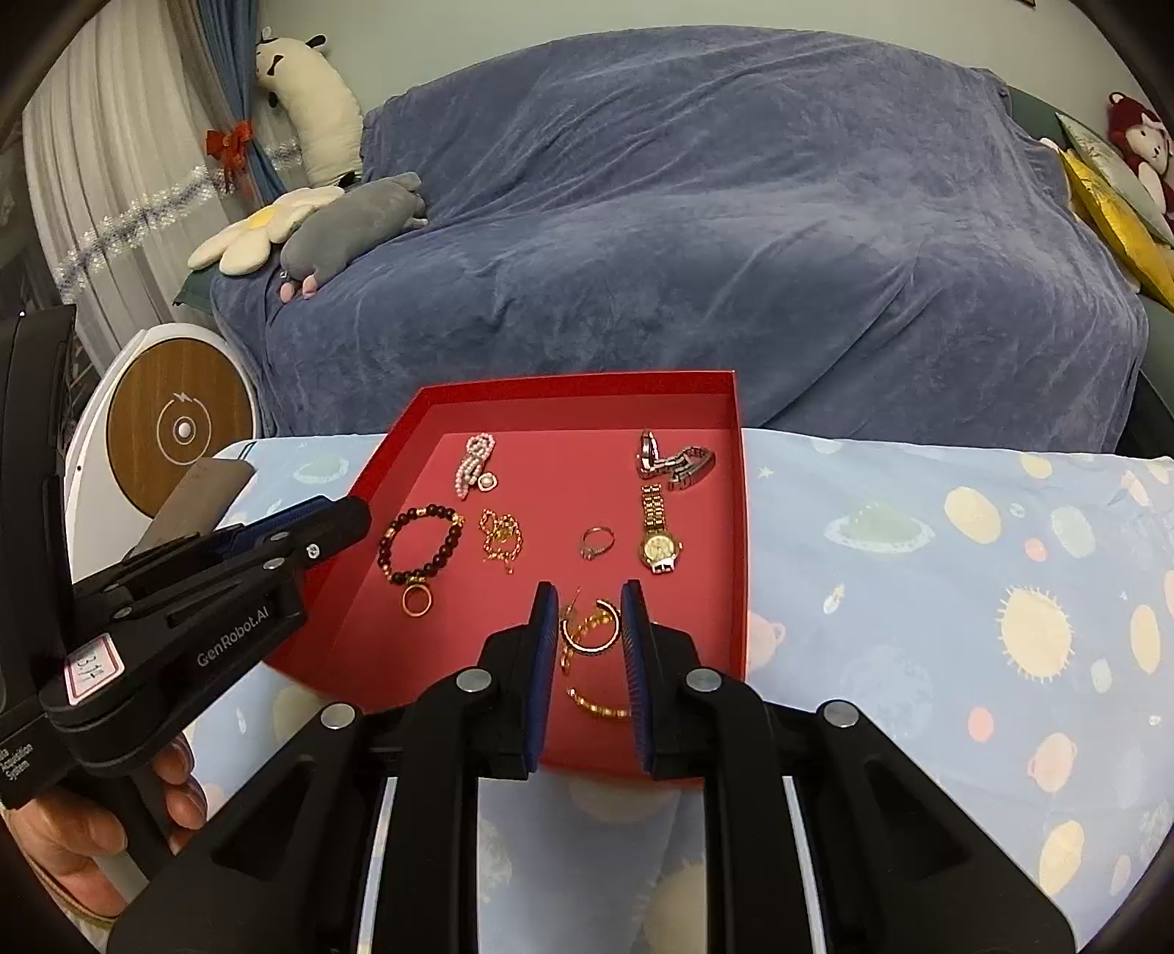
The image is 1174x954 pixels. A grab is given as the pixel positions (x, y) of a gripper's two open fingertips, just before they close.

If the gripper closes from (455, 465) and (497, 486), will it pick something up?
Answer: Yes

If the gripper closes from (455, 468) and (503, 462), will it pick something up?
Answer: Yes

